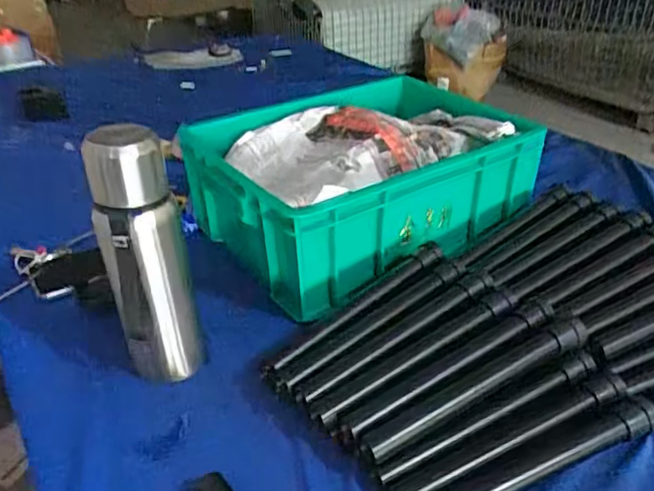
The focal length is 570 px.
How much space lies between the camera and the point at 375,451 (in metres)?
0.45

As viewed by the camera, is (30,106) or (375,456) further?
(30,106)

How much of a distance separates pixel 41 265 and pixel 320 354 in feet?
1.32

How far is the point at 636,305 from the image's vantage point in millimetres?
582

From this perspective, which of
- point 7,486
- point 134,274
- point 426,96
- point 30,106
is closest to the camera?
point 134,274

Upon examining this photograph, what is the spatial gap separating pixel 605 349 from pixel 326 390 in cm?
27.4

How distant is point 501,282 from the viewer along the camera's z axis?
2.006 feet

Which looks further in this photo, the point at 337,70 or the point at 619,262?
the point at 337,70

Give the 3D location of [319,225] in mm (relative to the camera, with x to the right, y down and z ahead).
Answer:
(-7, -20, 581)

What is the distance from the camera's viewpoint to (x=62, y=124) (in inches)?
41.90

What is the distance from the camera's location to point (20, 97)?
1149mm

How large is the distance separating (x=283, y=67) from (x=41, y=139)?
583mm

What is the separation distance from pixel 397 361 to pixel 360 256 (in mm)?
163

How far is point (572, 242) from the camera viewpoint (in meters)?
0.68

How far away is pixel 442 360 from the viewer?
0.52 metres

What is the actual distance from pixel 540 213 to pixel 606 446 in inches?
13.53

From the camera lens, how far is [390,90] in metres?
0.89

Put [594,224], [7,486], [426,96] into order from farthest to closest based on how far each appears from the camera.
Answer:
[7,486], [426,96], [594,224]

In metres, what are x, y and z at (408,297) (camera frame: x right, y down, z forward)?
(0.086, 0.054, 0.593)

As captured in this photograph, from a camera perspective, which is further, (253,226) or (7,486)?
(7,486)

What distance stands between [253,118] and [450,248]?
0.32 m

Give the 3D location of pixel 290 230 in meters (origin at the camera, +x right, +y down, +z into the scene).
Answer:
(-0.036, -0.015, 0.576)

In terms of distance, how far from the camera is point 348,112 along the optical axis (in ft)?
2.62
